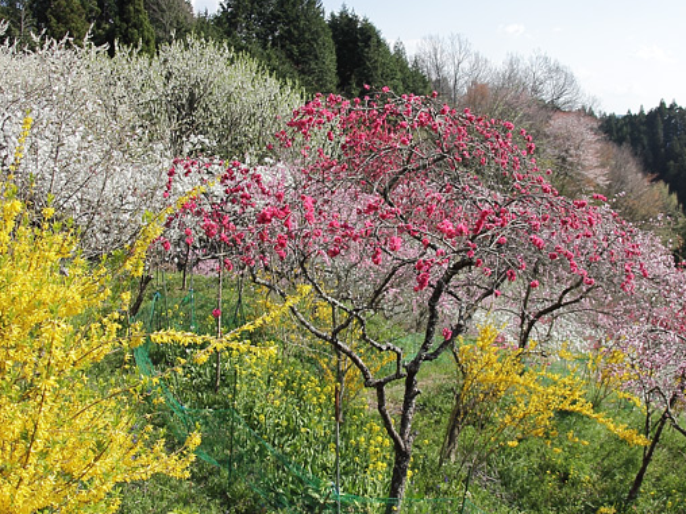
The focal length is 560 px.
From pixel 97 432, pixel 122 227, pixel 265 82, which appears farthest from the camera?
pixel 265 82

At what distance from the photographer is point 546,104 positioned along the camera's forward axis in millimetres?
34850

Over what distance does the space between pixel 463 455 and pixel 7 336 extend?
5.63 metres

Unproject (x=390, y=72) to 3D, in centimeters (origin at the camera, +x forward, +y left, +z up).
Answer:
(2813, -243, 935)

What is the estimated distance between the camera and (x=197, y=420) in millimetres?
5569

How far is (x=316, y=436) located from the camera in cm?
559

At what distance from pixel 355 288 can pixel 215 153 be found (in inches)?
317

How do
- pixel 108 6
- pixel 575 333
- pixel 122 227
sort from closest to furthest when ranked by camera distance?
pixel 122 227, pixel 575 333, pixel 108 6

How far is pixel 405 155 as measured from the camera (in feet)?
20.6

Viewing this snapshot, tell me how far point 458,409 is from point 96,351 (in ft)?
14.7

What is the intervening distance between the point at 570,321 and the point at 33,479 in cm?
1223

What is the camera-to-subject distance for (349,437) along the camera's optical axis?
578cm

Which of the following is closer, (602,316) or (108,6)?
(602,316)

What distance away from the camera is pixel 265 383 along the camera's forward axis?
648 centimetres

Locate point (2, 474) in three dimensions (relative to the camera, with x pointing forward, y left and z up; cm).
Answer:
(233, 139, -88)

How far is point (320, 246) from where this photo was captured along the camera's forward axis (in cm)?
604

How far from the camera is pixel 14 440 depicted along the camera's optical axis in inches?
88.4

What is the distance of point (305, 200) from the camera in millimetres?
4571

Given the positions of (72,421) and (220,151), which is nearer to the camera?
(72,421)

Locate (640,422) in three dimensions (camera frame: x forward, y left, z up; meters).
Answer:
(8.40, -4.49, -2.50)

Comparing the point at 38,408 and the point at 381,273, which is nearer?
the point at 38,408

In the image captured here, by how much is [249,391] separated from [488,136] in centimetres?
368

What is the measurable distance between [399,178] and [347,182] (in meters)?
0.56
